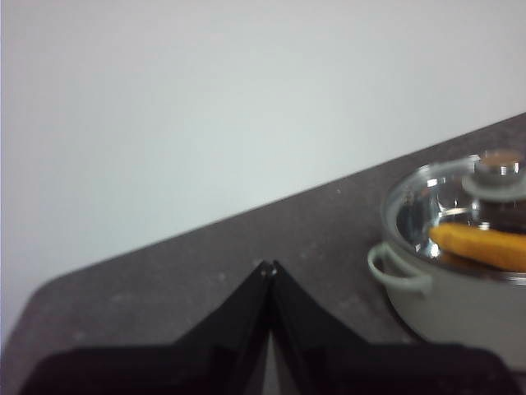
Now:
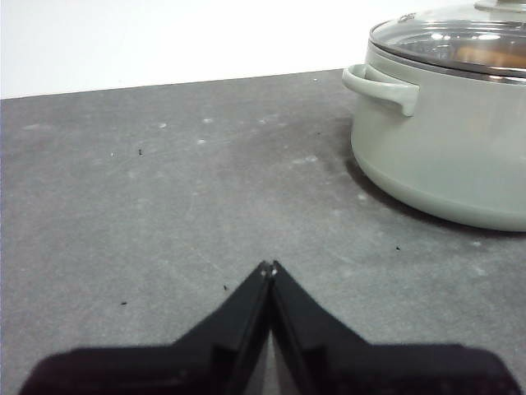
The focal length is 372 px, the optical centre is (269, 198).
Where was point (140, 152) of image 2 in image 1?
hidden
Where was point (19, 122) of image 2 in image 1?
[108, 294]
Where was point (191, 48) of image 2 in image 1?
[229, 189]
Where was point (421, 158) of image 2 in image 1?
[446, 325]
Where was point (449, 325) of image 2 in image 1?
out of view
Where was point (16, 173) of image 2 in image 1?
hidden
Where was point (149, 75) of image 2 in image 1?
[198, 218]
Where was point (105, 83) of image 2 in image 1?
[165, 233]
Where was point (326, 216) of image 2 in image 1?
hidden
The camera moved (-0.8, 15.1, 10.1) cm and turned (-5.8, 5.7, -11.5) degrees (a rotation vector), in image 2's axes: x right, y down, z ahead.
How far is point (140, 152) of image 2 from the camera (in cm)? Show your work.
Same point in image 1: hidden, so can't triangulate
Estimated depth ≈ 46.5 cm
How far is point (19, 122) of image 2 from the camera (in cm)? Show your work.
Same point in image 1: (108, 294)
Lens distortion: small
Corrected for the turn = (108, 294) rotated by (5.8, -5.7, 11.5) degrees = (52, 220)
Parallax in y = 220 − 122 = 98 px
Pixels from centre = 220 − 198 = 22 px
Depth = (focal length × move down − pixels from centre × move ahead) ÷ parallax = (372 × 15.1 − 22 × 10.1) ÷ 98 = (5617.2 − 222.2) ÷ 98 = 5395 ÷ 98 = 55.1 cm
